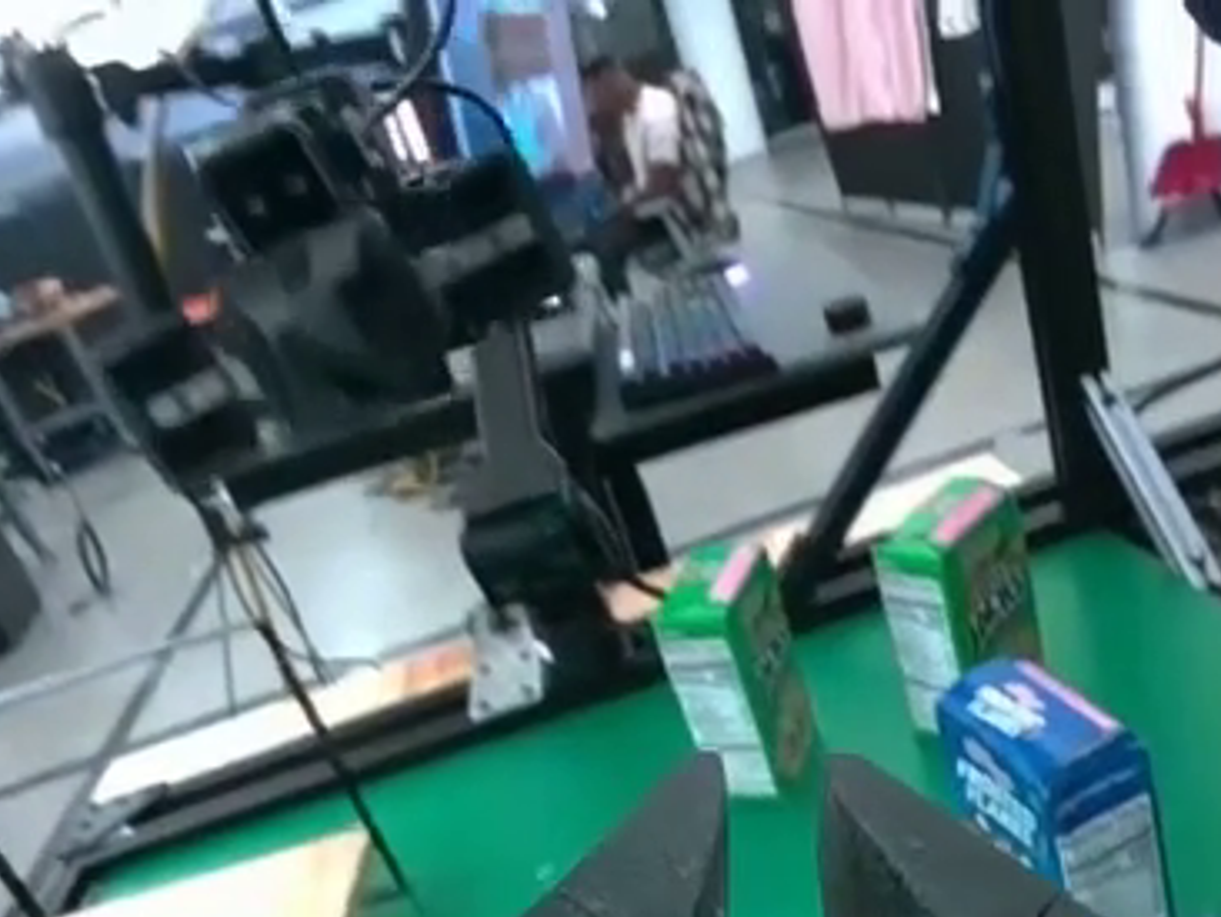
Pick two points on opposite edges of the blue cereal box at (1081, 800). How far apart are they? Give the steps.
Real size ≈ 9.1 cm
Edges: (943, 697), (1161, 861)
Size in pixels = √((1161 - 943)² + (861 - 697)²) = 273 px
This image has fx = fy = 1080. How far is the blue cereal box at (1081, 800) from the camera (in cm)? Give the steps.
Depth = focal length · real size / size in pixels = 1080 · 9.1 / 273 = 36.0 cm
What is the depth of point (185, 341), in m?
0.421
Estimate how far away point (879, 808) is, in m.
0.090
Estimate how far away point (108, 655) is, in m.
3.587
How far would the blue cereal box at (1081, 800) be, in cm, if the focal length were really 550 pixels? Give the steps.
Depth = focal length · real size / size in pixels = 550 · 9.1 / 273 = 18.3 cm
